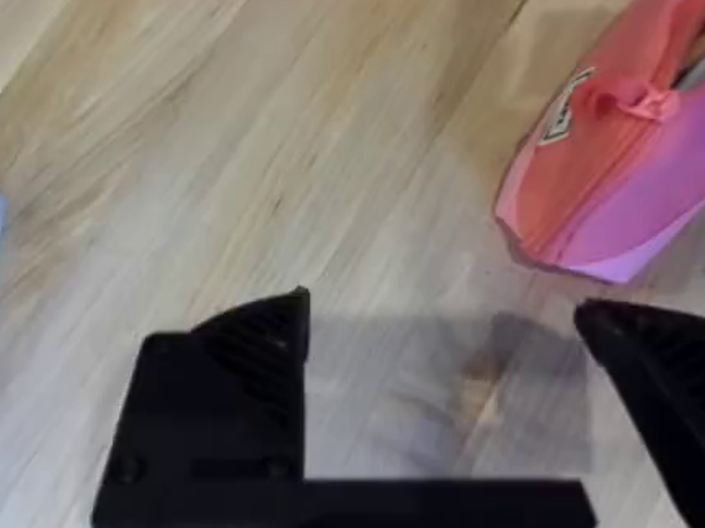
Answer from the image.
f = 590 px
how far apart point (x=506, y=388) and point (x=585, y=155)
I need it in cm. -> 12.1
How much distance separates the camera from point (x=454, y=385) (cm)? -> 30.5
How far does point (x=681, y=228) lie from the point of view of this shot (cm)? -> 32.7
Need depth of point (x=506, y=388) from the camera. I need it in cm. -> 30.6
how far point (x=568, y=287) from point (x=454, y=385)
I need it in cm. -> 7.9
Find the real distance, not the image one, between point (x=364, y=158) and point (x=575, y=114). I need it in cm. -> 11.0
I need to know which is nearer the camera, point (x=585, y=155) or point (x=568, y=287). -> point (x=585, y=155)
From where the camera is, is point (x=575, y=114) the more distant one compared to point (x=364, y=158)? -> No.
